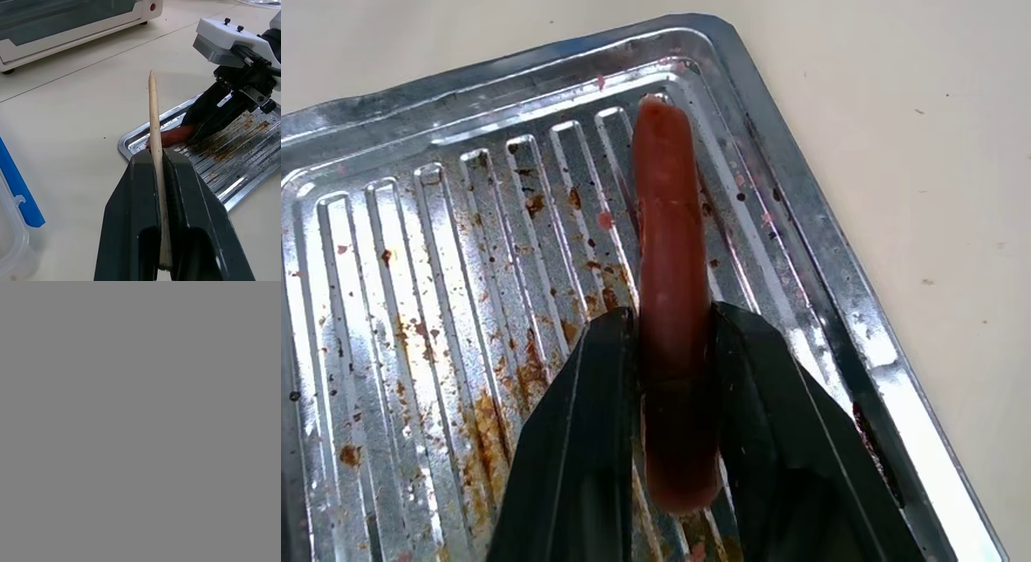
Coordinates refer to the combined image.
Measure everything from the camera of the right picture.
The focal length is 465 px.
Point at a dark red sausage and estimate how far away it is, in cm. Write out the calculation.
Position in the image: (669, 212)
Edge pixels: (663, 102), (683, 511)
Size in the image = sqrt((683 - 663)^2 + (511 - 102)^2) = 409 px
Physical size ≈ 9.1 cm
Distance from the camera = focal length * physical size / size in the image = 465 * 9.1 / 409 = 10.3 cm
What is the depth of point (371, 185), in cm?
12.9
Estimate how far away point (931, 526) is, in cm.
8.9
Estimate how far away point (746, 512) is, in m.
0.07
